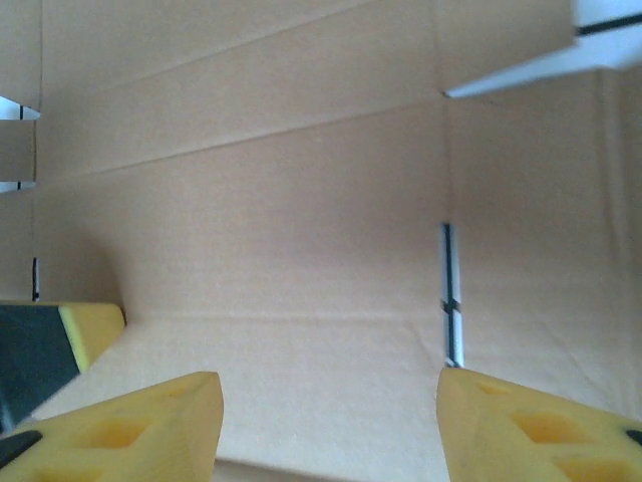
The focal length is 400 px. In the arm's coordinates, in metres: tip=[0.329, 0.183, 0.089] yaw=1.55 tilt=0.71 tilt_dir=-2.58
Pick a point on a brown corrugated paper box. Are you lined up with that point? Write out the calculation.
Brown corrugated paper box: at (253, 165)
Going straight down, the gripper lands at: (408, 346)
Gap right in the picture: about -0.074 m
Gap up in the picture: about 0.086 m
Picture right, in the arm's axes = (cos(yaw), sin(yaw)) = (cos(1.55), sin(1.55)) = (0.021, 1.000)
Picture up, in the arm's axes = (-sin(yaw), cos(yaw)) = (-1.000, 0.021)
Move = gap right * picture right + gap up * picture up = -0.074 * (0.021, 1.000) + 0.086 * (-1.000, 0.021) = (-0.088, -0.072) m
Target = tip + move = (0.329, 0.183) + (-0.088, -0.072) = (0.241, 0.111) m
Length of the move = sqrt((-0.088)^2 + (-0.072)^2) = 0.114 m
Lined up (within 0.02 m)? 0.114 >= 0.02, so no
